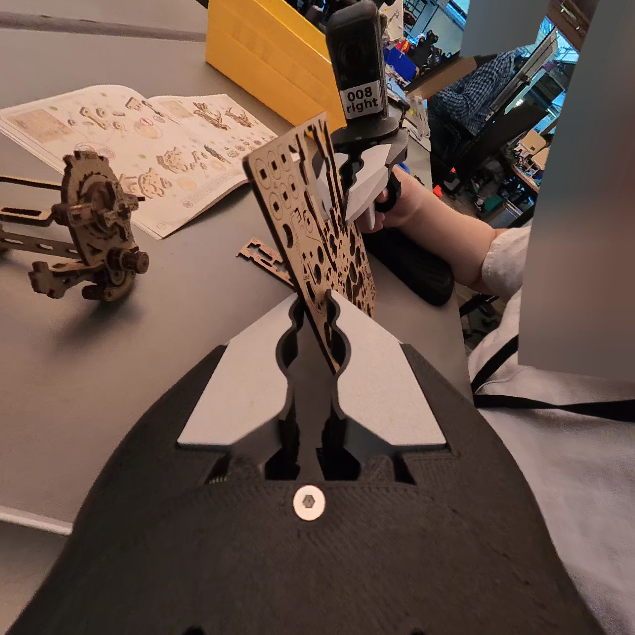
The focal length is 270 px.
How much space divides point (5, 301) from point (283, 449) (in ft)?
0.55

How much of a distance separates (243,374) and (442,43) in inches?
246.85

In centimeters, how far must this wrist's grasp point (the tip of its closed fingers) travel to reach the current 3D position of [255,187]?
6.9

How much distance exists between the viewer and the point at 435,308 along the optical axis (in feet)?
1.21

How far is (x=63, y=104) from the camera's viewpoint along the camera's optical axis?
0.22m

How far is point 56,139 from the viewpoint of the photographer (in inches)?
7.89

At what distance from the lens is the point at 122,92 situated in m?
0.25

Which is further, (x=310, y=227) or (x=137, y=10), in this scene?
(x=137, y=10)

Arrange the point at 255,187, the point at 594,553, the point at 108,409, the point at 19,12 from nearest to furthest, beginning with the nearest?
the point at 255,187
the point at 108,409
the point at 594,553
the point at 19,12

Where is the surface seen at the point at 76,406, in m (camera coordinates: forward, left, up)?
(0.129, 0.117, -0.043)

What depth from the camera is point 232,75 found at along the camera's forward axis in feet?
1.41

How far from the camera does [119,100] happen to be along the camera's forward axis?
9.56 inches

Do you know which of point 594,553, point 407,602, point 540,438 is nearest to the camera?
point 407,602

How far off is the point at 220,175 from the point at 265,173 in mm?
194

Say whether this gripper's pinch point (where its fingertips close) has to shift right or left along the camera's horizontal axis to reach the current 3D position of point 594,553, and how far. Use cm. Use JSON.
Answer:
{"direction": "right", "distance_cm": 18.3}

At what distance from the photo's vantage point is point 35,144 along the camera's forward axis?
192mm

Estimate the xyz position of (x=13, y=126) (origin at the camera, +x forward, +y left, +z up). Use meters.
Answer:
(0.191, 0.218, 0.137)

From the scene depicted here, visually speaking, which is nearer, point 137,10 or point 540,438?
point 540,438

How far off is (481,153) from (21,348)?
2328mm

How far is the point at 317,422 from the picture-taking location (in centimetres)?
18.9

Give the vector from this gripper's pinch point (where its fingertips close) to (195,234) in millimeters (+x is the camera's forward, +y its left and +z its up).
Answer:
(71, 102, 55)

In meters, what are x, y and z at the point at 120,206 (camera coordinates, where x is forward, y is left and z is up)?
(0.138, 0.102, 0.057)

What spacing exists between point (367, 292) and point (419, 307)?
0.419ft

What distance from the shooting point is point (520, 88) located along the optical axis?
1.33m

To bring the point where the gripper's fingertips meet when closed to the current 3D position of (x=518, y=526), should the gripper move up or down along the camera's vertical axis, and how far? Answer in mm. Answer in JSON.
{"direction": "down", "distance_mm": 54}

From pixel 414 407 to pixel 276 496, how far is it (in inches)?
1.64

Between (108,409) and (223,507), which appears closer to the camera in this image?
(223,507)
